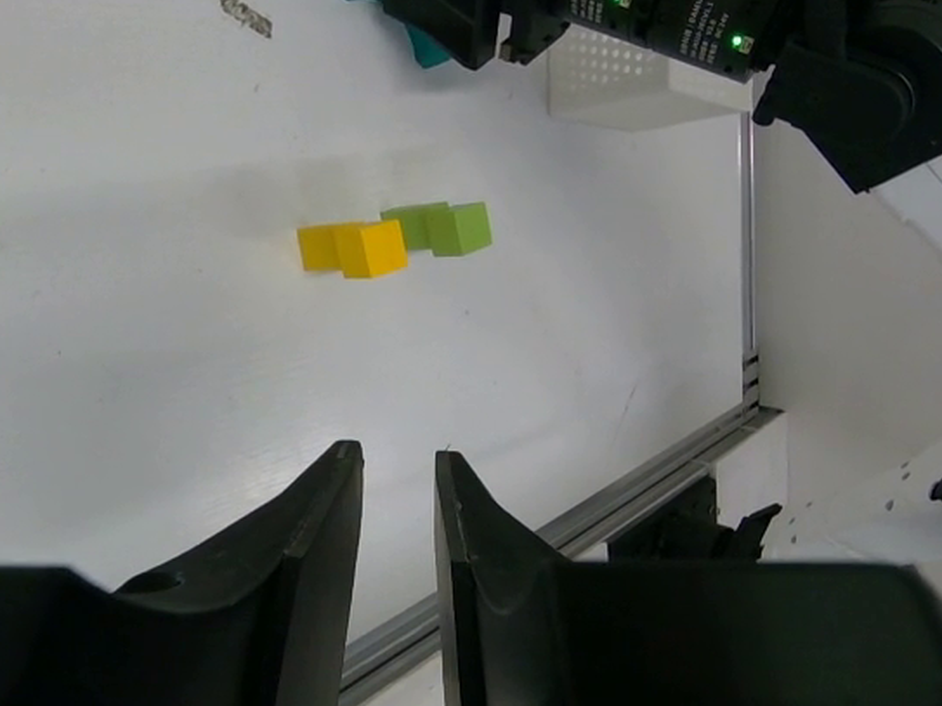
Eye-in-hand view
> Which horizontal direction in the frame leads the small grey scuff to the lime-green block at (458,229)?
Right
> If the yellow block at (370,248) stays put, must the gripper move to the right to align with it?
No
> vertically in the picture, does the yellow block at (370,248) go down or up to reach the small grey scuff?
Up
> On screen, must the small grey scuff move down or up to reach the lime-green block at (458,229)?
Down
